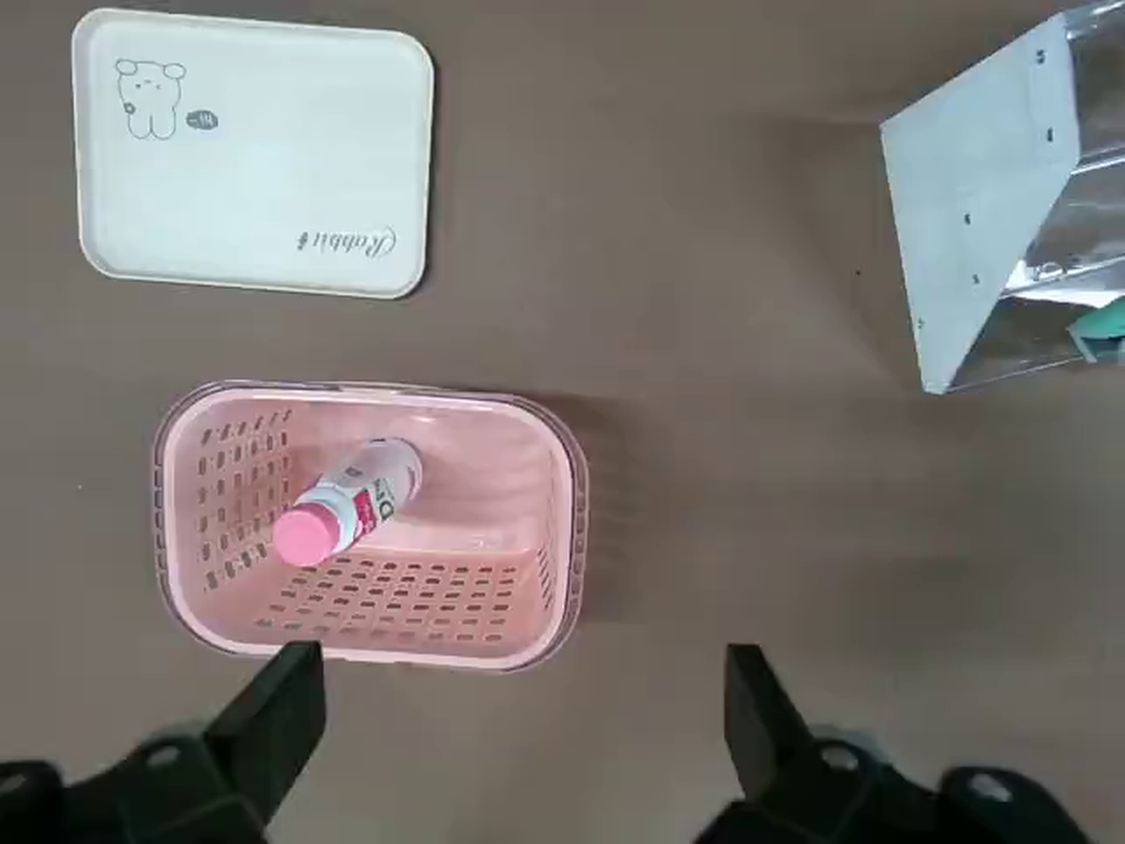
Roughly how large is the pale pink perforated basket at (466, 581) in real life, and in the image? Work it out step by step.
Actual size ≈ 29.9 cm
Edges: (154, 509), (586, 537)
Size in pixels = √((586 − 154)² + (537 − 509)²) = 433 px
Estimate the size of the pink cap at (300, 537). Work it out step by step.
Actual size ≈ 4.1 cm
Edges: (277, 550), (336, 520)
Size in pixels = √((336 − 277)² + (550 − 520)²) = 66 px
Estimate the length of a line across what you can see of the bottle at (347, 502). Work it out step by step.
Actual size ≈ 5.3 cm
Edges: (325, 473), (368, 531)
Size in pixels = √((368 − 325)² + (531 − 473)²) = 72 px
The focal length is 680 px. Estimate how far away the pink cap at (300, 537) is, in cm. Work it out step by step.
Depth = focal length × actual size / size in pixels = 680 × 4.1 / 66 = 42.2 cm
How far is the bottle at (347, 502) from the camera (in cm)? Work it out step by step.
Depth = focal length × actual size / size in pixels = 680 × 5.3 / 72 = 50.1 cm
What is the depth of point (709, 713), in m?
0.674
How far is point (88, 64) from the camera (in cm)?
58.4
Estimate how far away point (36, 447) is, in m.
0.641
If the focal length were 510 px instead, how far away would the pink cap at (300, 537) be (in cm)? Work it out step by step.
Depth = focal length × actual size / size in pixels = 510 × 4.1 / 66 = 31.7 cm
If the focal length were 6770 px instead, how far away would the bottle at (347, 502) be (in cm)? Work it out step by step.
Depth = focal length × actual size / size in pixels = 6770 × 5.3 / 72 = 498.3 cm
